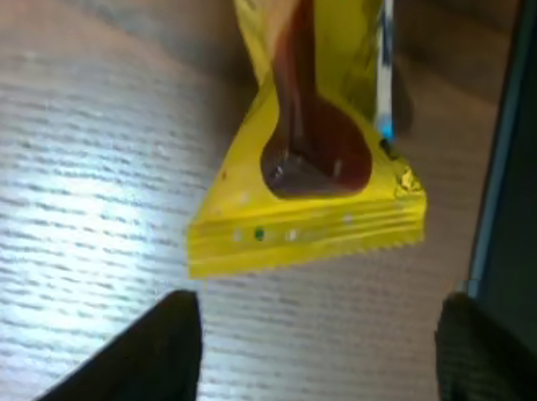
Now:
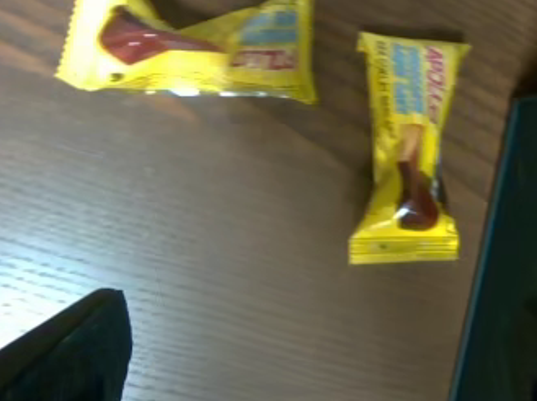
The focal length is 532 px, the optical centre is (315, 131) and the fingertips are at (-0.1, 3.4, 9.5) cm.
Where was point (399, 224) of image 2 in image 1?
[275, 192]
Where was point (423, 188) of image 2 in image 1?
[327, 111]
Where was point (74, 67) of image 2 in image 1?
out of view
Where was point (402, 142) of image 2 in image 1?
[266, 16]
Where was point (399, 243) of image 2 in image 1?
[293, 225]
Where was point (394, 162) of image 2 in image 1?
[268, 59]
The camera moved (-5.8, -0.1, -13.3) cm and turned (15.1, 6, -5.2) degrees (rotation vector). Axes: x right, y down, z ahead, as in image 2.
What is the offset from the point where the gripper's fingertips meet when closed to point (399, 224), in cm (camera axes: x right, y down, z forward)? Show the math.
In image 1: (275, 192)
Lens distortion: small
With the camera's turn undone = (275, 192) rotated by (-15.1, -6, 5.2) degrees = (201, 337)
Disparity in x = 201 − 399 = -198 px
Pixels from centre = 201 − 315 = -114 px
Depth = (focal length × move right − pixels from centre × move ahead) ÷ disparity = (532 × (-5.8) − (-114) × (-13.3)) ÷ (-198) = (-3085.6 − 1516.2) ÷ (-198) = -4601.8 ÷ (-198) = 23.2 cm
Right of the camera = (x − centre x) × depth ÷ focal length = (399 − 315) × 23.2 ÷ 532 = 3.7 cm
Down from the camera = (y − centre y) × depth ÷ focal length = (224 − 131) × 23.2 ÷ 532 = 4.1 cm
Offset = (right, down, depth) − fingertips = (3.7, 4.1, 23.2) − (-0.1, 3.4, 9.5) = (3.8, 0.7, 13.7) cm
Between the fingers? no
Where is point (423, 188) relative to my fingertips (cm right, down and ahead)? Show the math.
In image 1: (327, 111)
Lens distortion: small
With the camera's turn undone = (327, 111) rotated by (-15.1, -6, 5.2) degrees = (266, 252)
Disparity in x = 266 − 423 = -157 px
Pixels from centre = 266 − 315 = -49 px
Depth = (focal length × move right − pixels from centre × move ahead) ÷ disparity = (532 × (-5.8) − (-49) × (-13.3)) ÷ (-157) = (-3085.6 − 651.7) ÷ (-157) = -3737.3 ÷ (-157) = 23.8 cm
Right of the camera = (x − centre x) × depth ÷ focal length = (423 − 315) × 23.8 ÷ 532 = 4.8 cm
Down from the camera = (y − centre y) × depth ÷ focal length = (188 − 131) × 23.8 ÷ 532 = 2.6 cm
Offset = (right, down, depth) − fingertips = (4.8, 2.6, 23.8) − (-0.1, 3.4, 9.5) = (4.9, -0.8, 14.3) cm
Between the fingers? no
